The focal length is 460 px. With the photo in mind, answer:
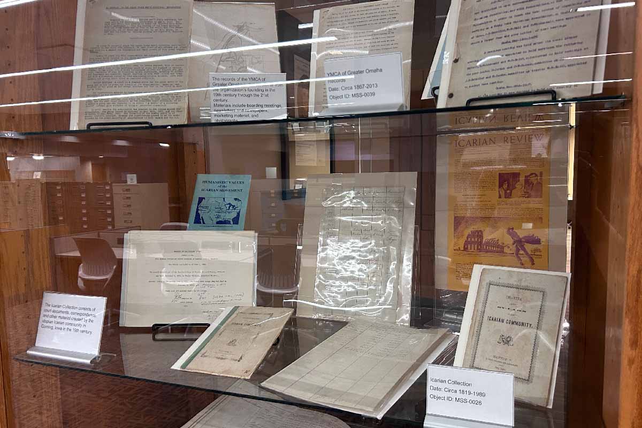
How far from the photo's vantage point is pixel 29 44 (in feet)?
3.65

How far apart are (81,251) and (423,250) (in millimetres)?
875

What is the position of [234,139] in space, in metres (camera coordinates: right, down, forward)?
(-0.23, -0.20, 1.21)

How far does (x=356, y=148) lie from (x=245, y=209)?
0.33 meters

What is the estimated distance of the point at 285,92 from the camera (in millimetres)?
1005

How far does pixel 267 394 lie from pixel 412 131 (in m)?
0.63

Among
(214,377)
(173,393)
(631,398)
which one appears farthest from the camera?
(173,393)

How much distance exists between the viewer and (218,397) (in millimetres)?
1062

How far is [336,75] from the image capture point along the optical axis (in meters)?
0.91

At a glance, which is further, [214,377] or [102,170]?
[102,170]

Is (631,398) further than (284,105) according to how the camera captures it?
No

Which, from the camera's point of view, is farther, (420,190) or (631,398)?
(420,190)

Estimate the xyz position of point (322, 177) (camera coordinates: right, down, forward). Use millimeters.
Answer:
(5, -90, 1145)

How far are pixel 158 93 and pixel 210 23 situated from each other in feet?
0.73

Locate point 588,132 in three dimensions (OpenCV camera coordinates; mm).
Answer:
(488, -149, 835)

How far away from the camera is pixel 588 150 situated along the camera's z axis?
84 cm

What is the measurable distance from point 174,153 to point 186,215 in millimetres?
173

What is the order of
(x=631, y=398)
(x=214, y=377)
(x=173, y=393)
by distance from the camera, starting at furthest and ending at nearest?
(x=173, y=393) > (x=214, y=377) > (x=631, y=398)

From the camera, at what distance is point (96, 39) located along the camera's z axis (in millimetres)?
1120

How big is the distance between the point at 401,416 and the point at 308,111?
61 centimetres

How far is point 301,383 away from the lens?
2.73ft

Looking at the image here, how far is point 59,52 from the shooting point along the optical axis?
3.72 ft

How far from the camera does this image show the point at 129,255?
3.78 feet
